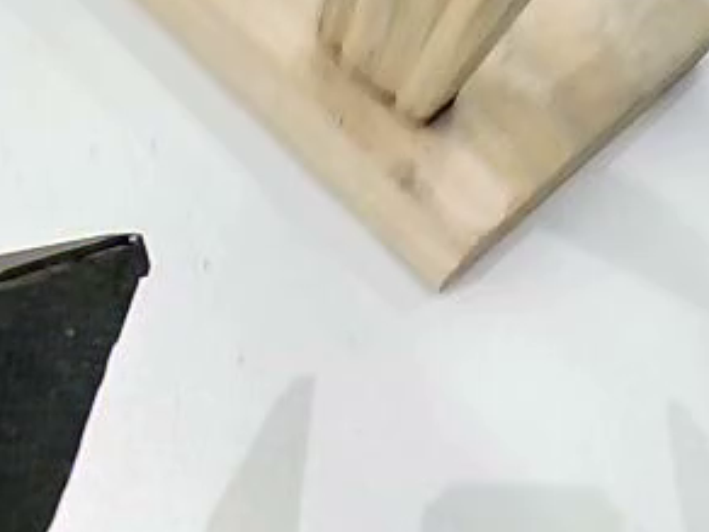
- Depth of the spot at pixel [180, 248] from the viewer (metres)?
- 0.186 m
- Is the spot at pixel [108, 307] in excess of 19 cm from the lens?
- No
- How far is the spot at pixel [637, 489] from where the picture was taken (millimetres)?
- 170 mm
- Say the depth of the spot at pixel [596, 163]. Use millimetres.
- 213 mm
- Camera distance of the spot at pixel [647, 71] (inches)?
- 8.0 in
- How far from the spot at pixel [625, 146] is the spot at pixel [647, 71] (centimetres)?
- 2.5 cm
